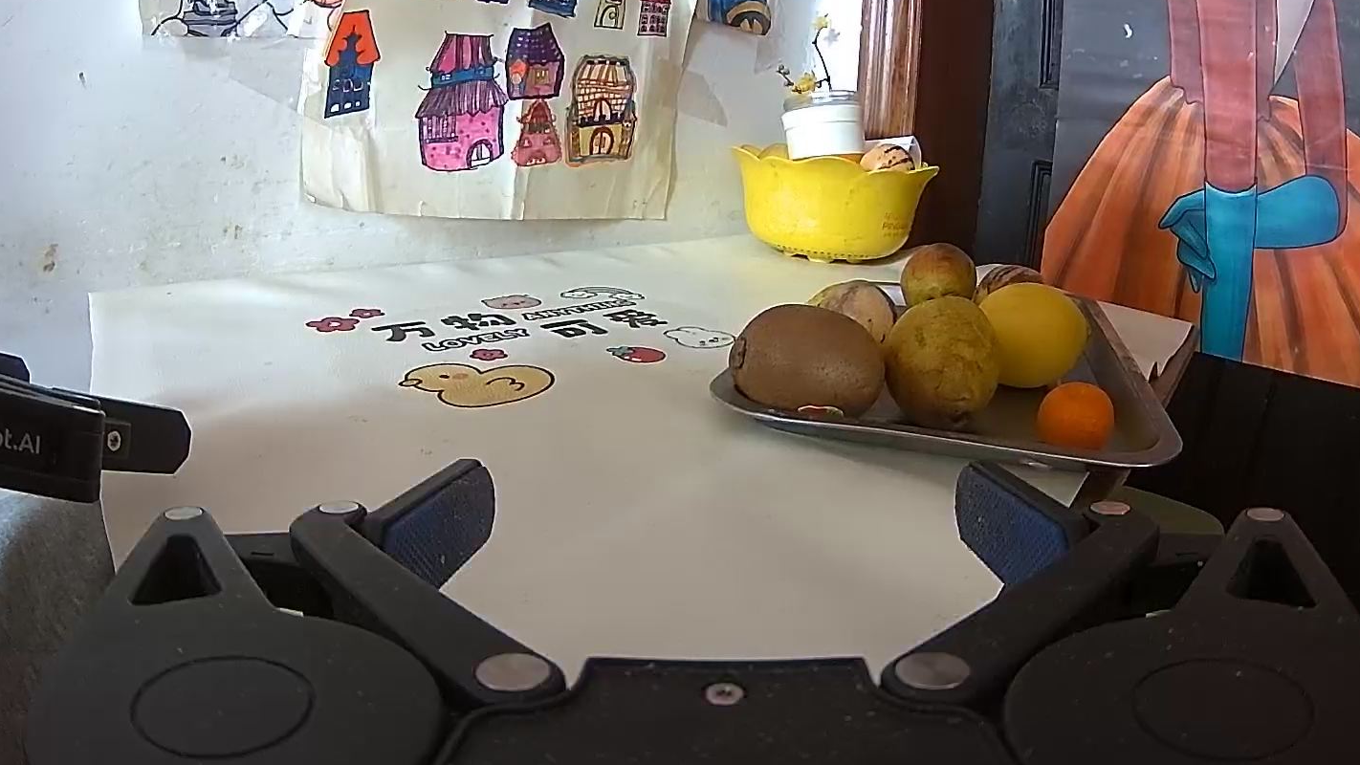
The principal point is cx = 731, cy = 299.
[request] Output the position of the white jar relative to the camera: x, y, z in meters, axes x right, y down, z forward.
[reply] 0.096, -0.162, 0.669
